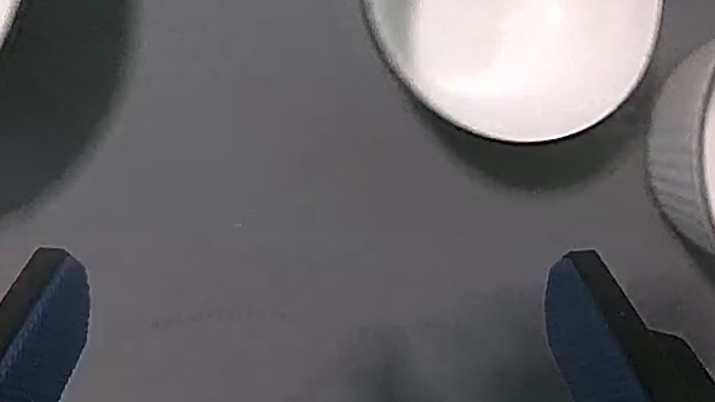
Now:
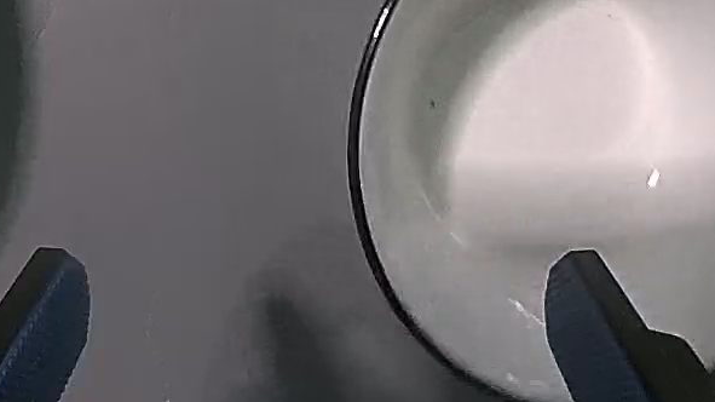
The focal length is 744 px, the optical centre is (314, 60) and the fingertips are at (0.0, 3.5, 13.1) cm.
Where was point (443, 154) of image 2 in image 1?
[407, 26]
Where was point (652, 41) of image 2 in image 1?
out of view
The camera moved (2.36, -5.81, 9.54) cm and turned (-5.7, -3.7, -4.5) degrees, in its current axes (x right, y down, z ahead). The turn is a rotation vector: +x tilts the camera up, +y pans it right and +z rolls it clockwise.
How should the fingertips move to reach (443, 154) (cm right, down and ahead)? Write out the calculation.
In image 1: (407, 26)
Lens distortion: small
Without the rotation = (407, 26) rotated by (5.7, 3.7, 4.5) degrees = (463, -40)
Shift in y = -40 - 154 = -194 px
Pixels from centre = -40 - 60 = -100 px
Depth = (focal length * move down - pixels from centre * move ahead) / shift = (744 * (-5.81) - (-100) * 9.54) / (-194) = (-4322.64 - (-954)) / (-194) = -3368.64 / (-194) = 17.4 cm
Right of the camera = (x - centre x) * depth / focal length = (443 - 314) * 17.4 / 744 = 3.0 cm
Down from the camera = (y - centre y) * depth / focal length = (154 - 60) * 17.4 / 744 = 2.2 cm
Offset = (right, down, depth) - fingertips = (3.0, 2.2, 17.4) - (0.0, 3.5, 13.1) = (3.0, -1.3, 4.3) cm
If I closed now, would that point be between the fingertips? no
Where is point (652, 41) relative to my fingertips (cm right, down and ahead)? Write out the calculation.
In image 1: out of view, so can't triangulate
Estimated depth ~ 17.2 cm
Right of the camera ~ 8.4 cm
Down from the camera ~ -0.5 cm
Offset = (right, down, depth) - fingertips = (8.4, -0.5, 17.2) - (0.0, 3.5, 13.1) = (8.4, -4.0, 4.1) cm
If I closed now, would that point be between the fingertips? no
